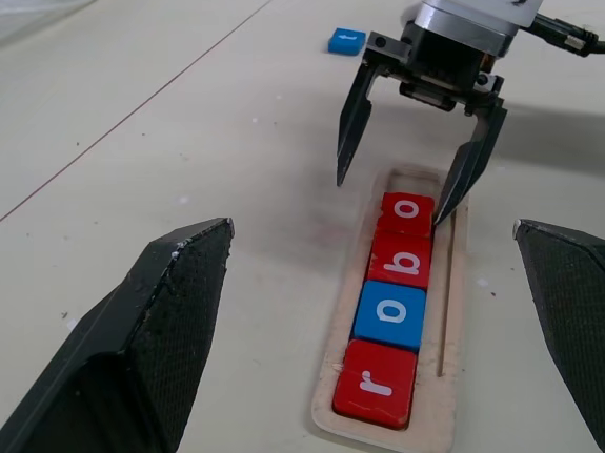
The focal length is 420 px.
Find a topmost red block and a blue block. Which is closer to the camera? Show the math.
Topmost red block: pixel (405, 211), depth ≈ 24.4 cm
Blue block: pixel (389, 316), depth ≈ 20.0 cm
Depths: 20.0 < 24.4
Closer to the camera: blue block
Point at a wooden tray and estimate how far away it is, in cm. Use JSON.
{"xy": [428, 434], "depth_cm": 16.7}
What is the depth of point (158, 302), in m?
0.07
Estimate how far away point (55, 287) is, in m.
0.22
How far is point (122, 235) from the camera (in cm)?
24.3
